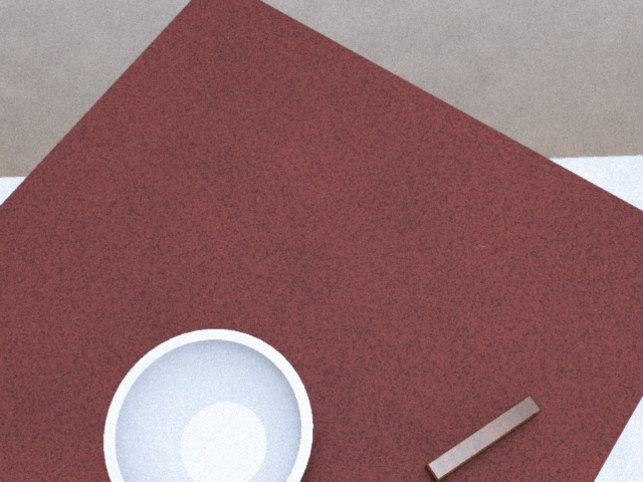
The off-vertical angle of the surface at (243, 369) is 28 degrees.
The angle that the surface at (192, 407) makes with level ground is 52 degrees.
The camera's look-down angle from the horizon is 67 degrees.
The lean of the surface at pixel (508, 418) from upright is 89 degrees.
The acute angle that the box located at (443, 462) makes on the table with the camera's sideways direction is 32 degrees.
